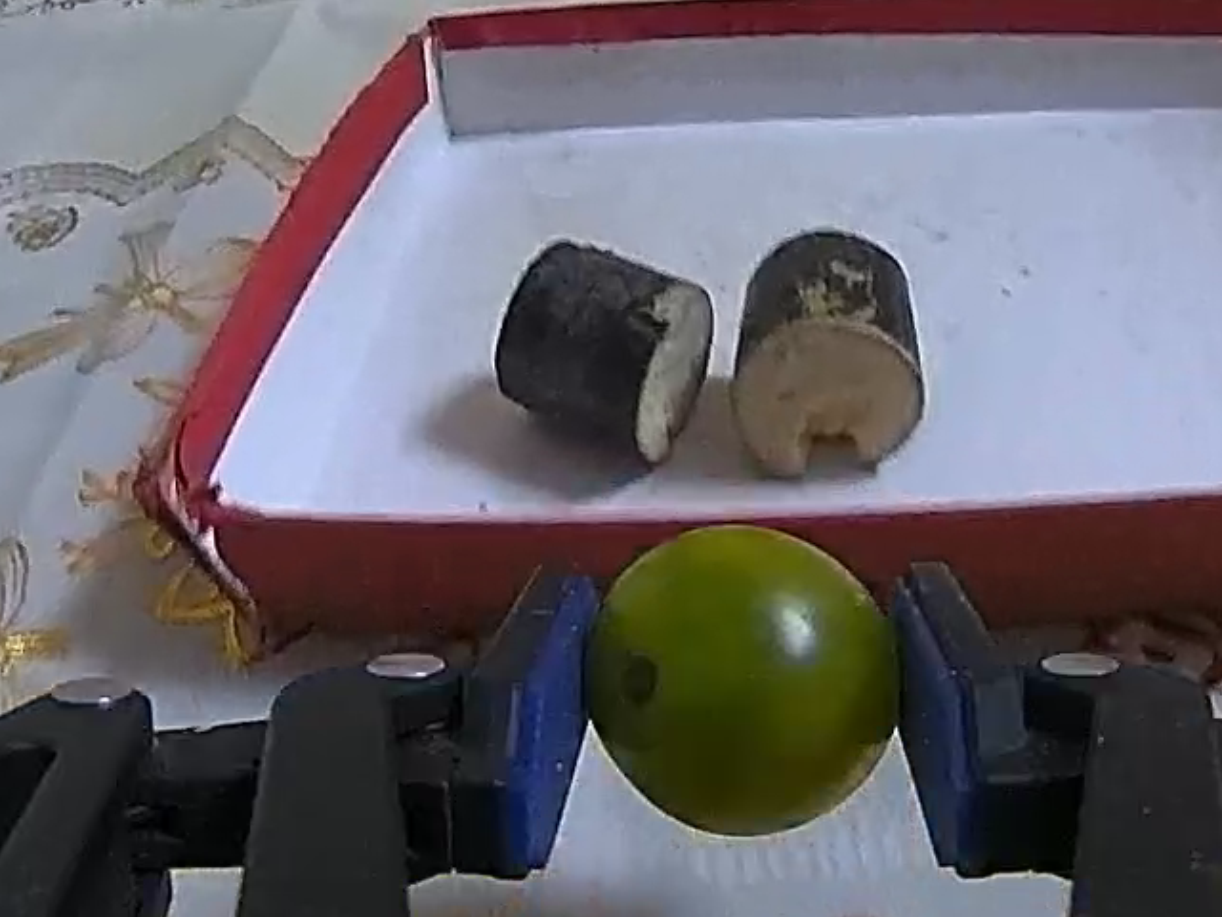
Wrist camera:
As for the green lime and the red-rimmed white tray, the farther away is the red-rimmed white tray.
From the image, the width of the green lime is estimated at 1.3 in.
